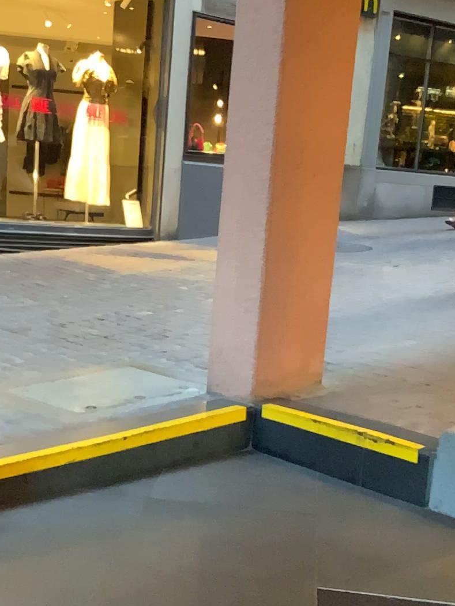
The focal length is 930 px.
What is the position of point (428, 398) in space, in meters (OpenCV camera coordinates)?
(0.86, 0.41, 3.95)

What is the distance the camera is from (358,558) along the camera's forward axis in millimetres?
2806

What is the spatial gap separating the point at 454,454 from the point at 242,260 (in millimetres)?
1272

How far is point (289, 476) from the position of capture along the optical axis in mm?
3570

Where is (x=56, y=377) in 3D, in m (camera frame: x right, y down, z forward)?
(-0.79, 0.34, 4.23)

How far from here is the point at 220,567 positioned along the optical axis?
8.75 feet

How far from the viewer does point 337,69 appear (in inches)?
152

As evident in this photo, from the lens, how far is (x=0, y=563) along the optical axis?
8.44 feet

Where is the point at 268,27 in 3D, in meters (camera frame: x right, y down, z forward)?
(0.16, -1.08, 3.75)

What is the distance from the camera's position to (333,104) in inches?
153

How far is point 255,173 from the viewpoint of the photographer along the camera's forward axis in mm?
3902

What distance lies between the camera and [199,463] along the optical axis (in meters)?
3.61

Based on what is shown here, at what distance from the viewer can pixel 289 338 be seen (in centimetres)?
402
